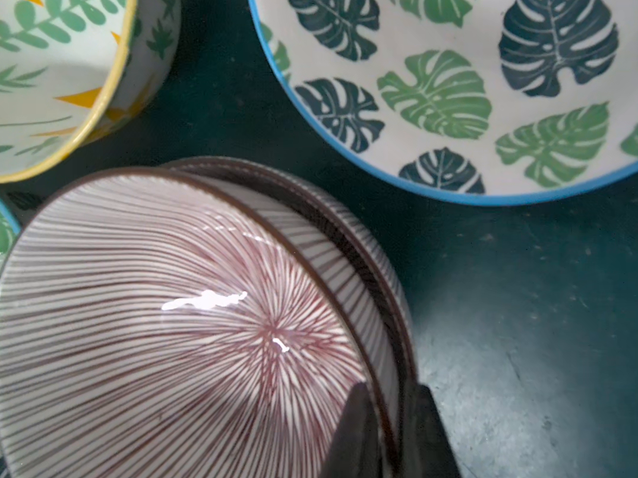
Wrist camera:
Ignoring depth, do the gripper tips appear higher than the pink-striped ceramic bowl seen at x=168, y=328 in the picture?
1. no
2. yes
1. no

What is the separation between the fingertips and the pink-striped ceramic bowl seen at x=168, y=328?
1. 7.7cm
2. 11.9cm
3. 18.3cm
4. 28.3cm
1. 7.7cm

